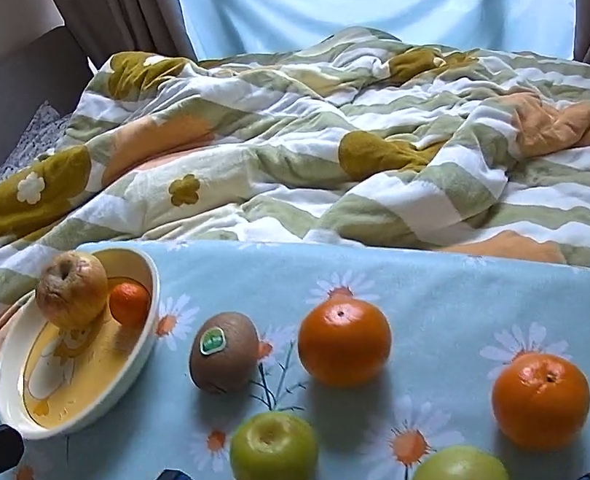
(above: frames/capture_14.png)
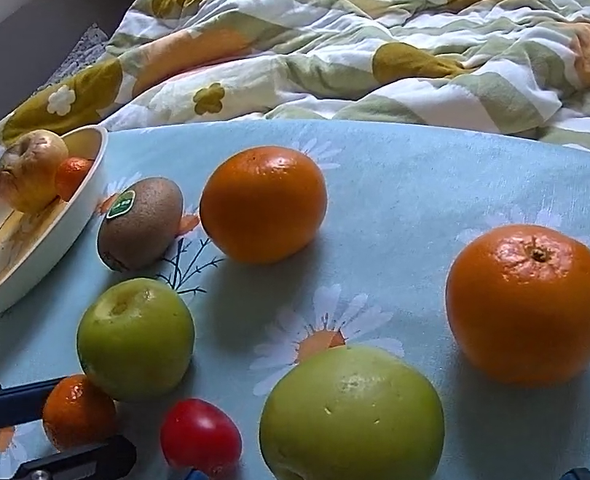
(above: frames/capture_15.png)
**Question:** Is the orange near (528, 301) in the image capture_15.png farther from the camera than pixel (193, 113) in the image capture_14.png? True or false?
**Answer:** False.

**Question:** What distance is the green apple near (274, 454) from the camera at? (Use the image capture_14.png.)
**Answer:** Roughly 21.4 cm.

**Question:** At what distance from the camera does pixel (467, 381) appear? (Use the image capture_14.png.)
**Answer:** Roughly 25.9 cm.

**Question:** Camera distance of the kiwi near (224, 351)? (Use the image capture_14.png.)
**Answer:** Roughly 28.9 cm.

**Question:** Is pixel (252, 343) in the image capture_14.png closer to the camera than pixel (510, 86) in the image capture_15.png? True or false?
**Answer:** True.

